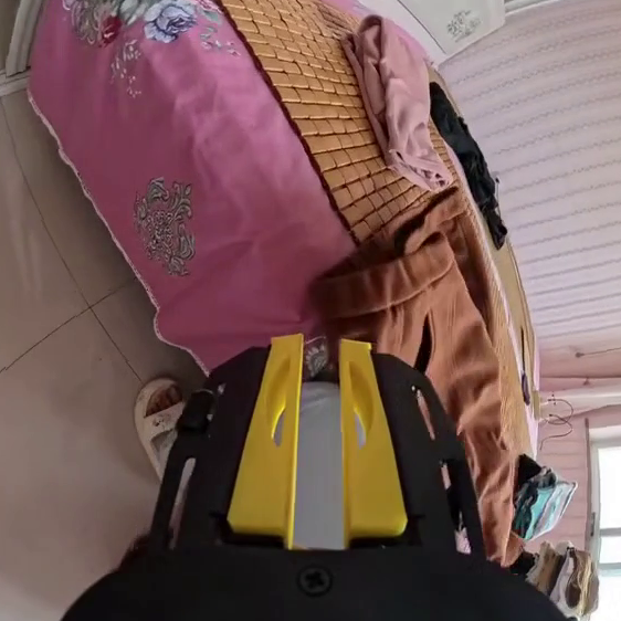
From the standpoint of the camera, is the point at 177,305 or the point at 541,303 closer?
the point at 177,305

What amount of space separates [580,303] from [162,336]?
8.920ft

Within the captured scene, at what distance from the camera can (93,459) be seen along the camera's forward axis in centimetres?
51.5

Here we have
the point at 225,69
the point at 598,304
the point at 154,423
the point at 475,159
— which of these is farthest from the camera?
the point at 598,304

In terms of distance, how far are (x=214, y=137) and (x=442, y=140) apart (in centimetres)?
99.6

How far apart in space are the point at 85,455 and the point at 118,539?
20.2 centimetres

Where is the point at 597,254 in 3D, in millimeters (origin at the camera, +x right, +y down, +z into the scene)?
(2048, -455, 1632)

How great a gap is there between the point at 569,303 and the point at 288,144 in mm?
2600

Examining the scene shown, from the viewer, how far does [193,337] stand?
456 millimetres

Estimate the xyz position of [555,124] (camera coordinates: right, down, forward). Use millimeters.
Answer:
(1542, -1248, 1415)

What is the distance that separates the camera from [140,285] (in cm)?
68.7

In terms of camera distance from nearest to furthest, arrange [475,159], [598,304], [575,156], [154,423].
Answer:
[154,423]
[475,159]
[575,156]
[598,304]

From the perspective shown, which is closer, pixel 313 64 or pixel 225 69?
pixel 225 69

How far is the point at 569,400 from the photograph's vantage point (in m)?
1.955

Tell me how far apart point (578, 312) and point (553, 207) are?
880 millimetres

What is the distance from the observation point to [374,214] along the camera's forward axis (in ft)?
1.385

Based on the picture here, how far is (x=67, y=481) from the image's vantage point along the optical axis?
0.460m

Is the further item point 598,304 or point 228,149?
point 598,304

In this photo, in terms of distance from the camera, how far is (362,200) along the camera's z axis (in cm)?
41.3

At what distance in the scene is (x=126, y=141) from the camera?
32.7cm

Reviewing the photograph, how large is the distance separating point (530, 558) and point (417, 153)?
1440 mm

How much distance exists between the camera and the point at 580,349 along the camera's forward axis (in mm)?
2011

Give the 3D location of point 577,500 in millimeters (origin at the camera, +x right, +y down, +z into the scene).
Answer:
(1866, 1288, 1394)
